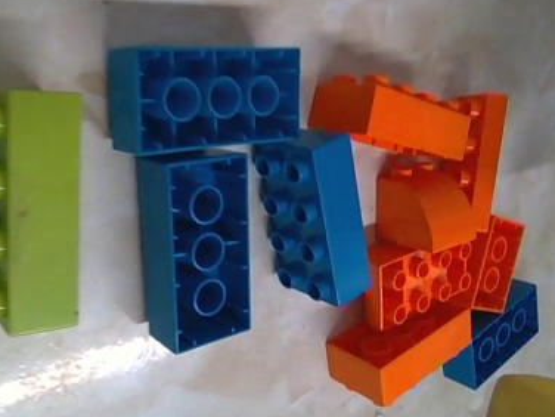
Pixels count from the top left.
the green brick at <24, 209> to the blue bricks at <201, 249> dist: 2.8 inches
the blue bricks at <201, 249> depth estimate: 7.8 inches
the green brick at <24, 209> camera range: 5.5 inches
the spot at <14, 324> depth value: 5.7 inches
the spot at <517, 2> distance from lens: 12.9 inches
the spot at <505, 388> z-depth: 3.8 inches
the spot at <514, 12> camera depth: 12.9 inches
